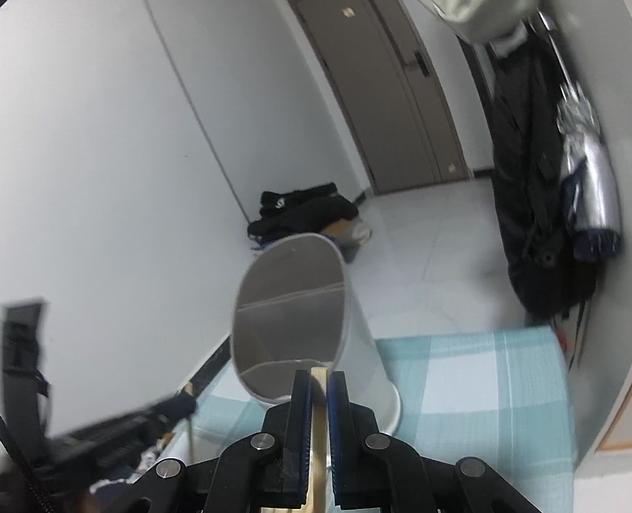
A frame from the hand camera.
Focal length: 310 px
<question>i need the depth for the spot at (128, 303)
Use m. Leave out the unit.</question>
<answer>0.955</answer>
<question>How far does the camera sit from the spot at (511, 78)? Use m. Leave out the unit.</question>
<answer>0.311</answer>
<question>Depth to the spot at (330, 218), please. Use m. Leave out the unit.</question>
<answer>1.489</answer>
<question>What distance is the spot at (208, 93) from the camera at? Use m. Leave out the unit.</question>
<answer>1.373</answer>
